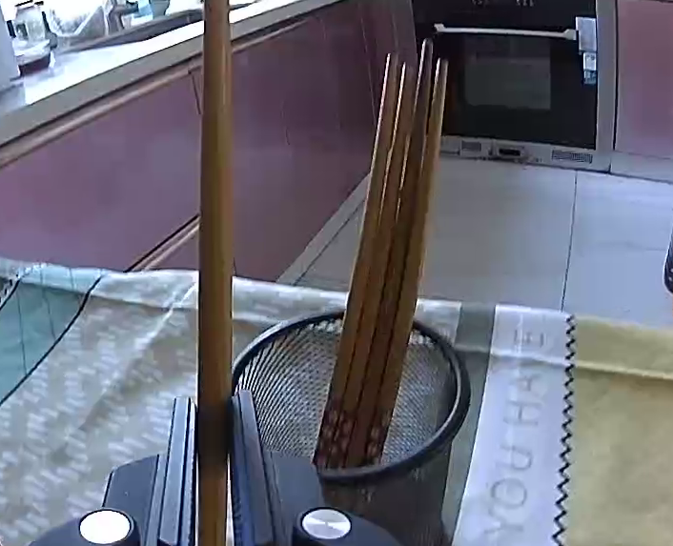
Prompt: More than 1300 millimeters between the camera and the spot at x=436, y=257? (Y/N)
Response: Y

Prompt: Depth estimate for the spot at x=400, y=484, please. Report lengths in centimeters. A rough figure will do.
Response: 18 centimeters, roughly.

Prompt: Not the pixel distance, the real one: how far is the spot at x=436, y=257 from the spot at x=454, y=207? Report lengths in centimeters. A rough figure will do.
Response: Best guess: 35 centimeters.

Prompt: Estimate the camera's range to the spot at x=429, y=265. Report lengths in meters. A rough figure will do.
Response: Roughly 1.79 meters from the viewpoint.

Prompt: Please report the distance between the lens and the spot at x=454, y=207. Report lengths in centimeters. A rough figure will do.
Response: Its depth is about 210 centimeters.

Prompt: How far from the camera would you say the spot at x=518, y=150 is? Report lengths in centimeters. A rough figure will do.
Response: 234 centimeters.

